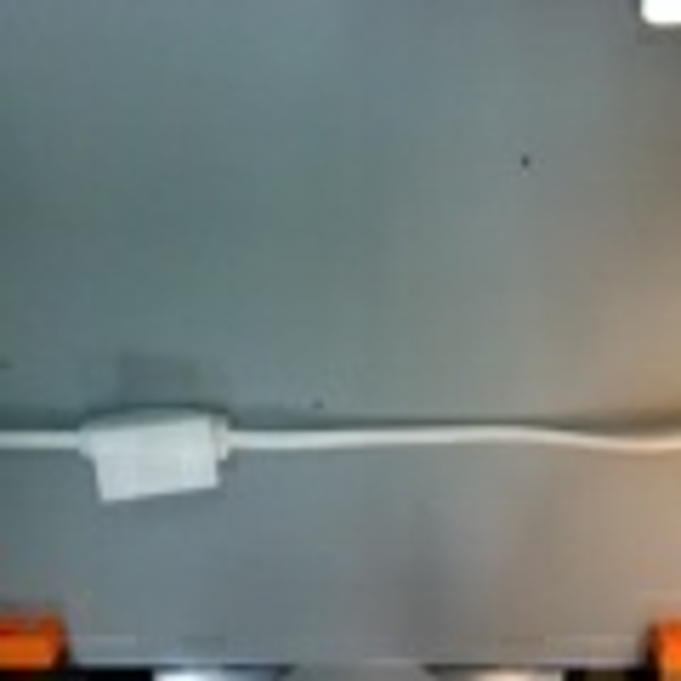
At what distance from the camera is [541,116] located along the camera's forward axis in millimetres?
301

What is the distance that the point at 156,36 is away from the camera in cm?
29.2

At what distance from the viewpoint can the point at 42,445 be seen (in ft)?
1.134

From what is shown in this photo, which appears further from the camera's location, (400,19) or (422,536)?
(422,536)

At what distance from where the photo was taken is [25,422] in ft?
1.143

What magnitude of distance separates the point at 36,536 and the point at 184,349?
0.111 m

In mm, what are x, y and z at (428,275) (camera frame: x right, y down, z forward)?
(23, -35, 324)

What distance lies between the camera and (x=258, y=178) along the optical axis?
0.310 metres

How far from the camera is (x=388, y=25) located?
0.950ft

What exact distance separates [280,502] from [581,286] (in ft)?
0.498

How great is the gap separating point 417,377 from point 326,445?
4.7 centimetres

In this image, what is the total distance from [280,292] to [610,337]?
0.128 meters

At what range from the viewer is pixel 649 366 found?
0.338 meters

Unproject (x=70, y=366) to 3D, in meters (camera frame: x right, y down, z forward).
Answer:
(-0.117, -0.001, 0.339)

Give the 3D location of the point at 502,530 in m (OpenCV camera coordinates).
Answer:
(0.057, 0.070, 0.369)

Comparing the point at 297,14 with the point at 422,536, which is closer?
the point at 297,14

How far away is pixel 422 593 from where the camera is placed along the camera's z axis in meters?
0.381

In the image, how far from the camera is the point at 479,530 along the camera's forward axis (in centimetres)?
36.9

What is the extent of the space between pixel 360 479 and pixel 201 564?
0.081 meters

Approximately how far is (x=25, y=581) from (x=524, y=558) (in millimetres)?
218
